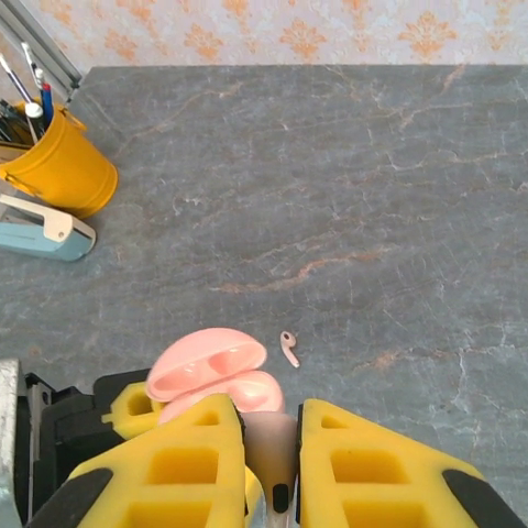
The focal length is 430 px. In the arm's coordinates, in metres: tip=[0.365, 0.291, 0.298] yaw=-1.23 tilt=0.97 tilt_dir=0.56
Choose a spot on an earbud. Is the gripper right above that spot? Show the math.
Earbud: pixel (270, 443)
Going straight down, the gripper lands at: (277, 422)
Offset right in the picture: about -0.001 m
Offset up in the picture: about -0.005 m
Picture right, in the arm's axes = (cos(yaw), sin(yaw)) = (cos(-1.23), sin(-1.23)) = (0.334, -0.942)
Picture up, in the arm's axes = (-sin(yaw), cos(yaw)) = (0.942, 0.334)
Move = offset right * picture right + offset up * picture up = -0.001 * (0.334, -0.942) + (-0.005) * (0.942, 0.334) = (-0.005, -0.001) m
New position = tip + move = (0.365, 0.291) + (-0.005, -0.001) = (0.360, 0.290) m
Length of the move = sqrt((-0.005)^2 + (-0.001)^2) = 0.005 m
Lined up (within 0.02 m)? 0.005 < 0.02, so yes
